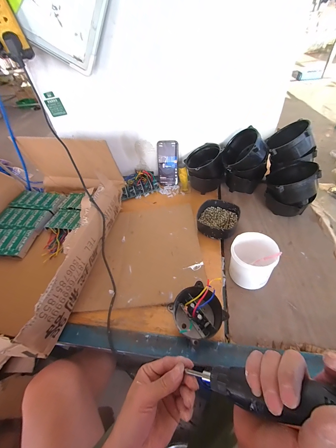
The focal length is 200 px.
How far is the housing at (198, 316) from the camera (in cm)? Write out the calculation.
Edges: (184, 288), (211, 337)
Actual span parallel to the image plane ≈ 11.2 cm
Span in pixels = √((211 - 184)² + (337 - 288)²) = 56 px
Depth = focal length · actual span / span in pixels = 200 · 11.2 / 56 = 40.0 cm
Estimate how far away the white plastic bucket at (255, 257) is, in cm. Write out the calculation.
Edges: (255, 232), (255, 290)
Actual span parallel to the image plane ≈ 13.5 cm
Span in pixels = 290 - 232 = 58 px
Depth = focal length · actual span / span in pixels = 200 · 13.5 / 58 = 46.6 cm
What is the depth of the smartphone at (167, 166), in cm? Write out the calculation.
Edges: (167, 140), (168, 185)
Actual span parallel to the image plane ≈ 17.3 cm
Span in pixels = √((168 - 167)² + (185 - 140)²) = 45 px
Depth = focal length · actual span / span in pixels = 200 · 17.3 / 45 = 76.9 cm
